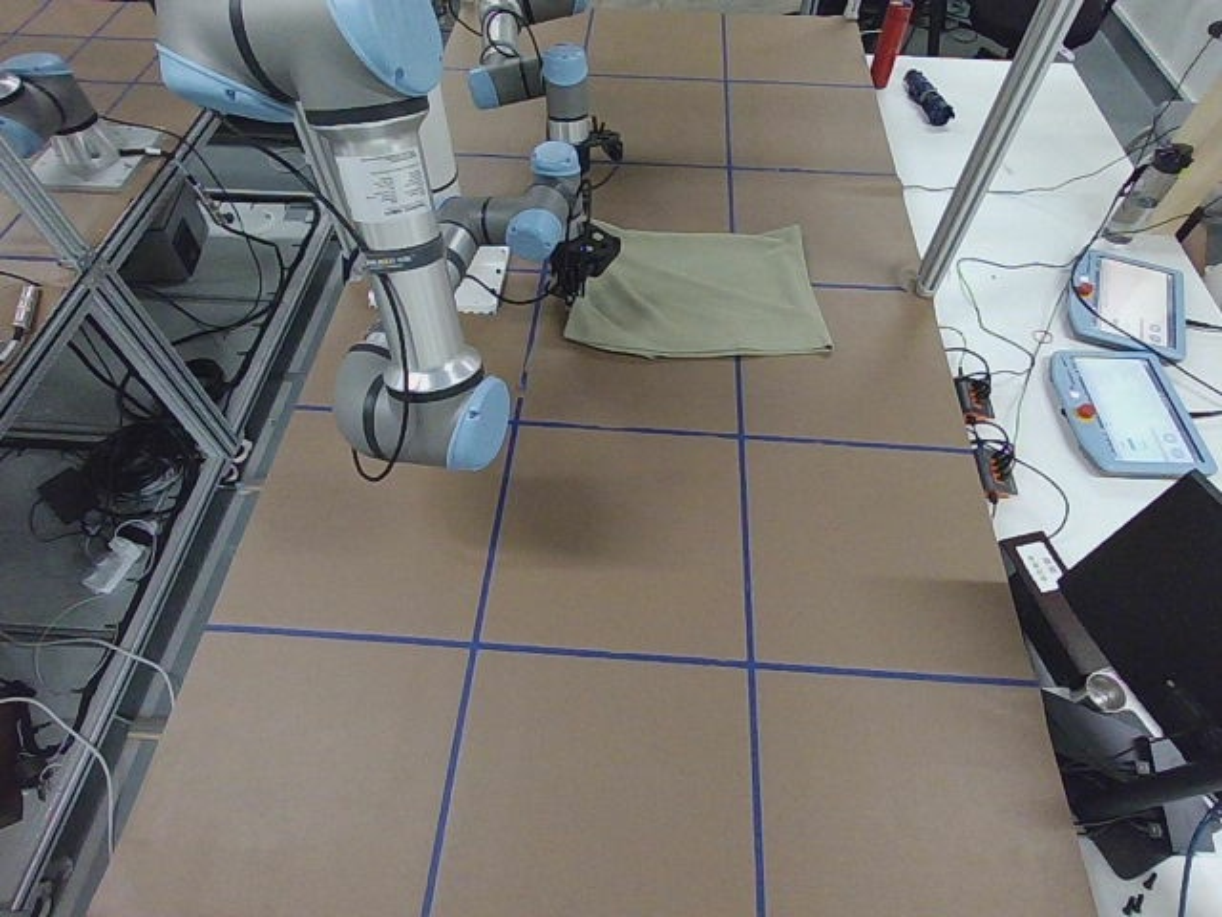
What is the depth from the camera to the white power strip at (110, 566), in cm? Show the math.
True size ~ 16.4 cm
Opposite edges: (88, 589), (131, 543)
Size in the image = sqrt((131 - 88)**2 + (589 - 543)**2) = 63 px
Focal length ~ 710 px
Distance = focal length * true size / size in the image = 710 * 16.4 / 63 = 184.8 cm
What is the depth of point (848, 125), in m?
1.803
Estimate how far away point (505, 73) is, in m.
1.308
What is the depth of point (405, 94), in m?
0.639
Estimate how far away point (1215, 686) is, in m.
0.816
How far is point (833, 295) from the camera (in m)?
1.447
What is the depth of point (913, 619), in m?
1.046
